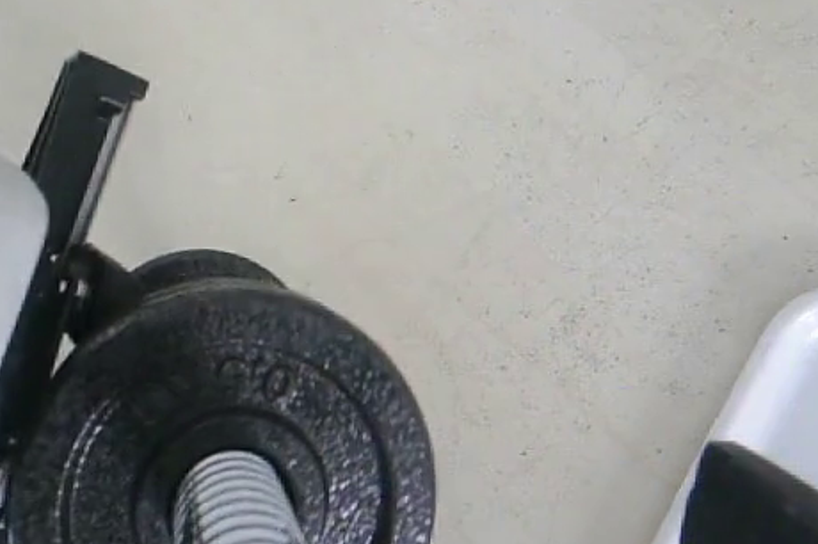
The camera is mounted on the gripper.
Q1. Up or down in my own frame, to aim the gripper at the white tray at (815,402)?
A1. down

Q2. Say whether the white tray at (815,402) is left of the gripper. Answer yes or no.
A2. no

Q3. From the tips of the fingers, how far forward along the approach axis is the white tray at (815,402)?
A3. 0.191 m

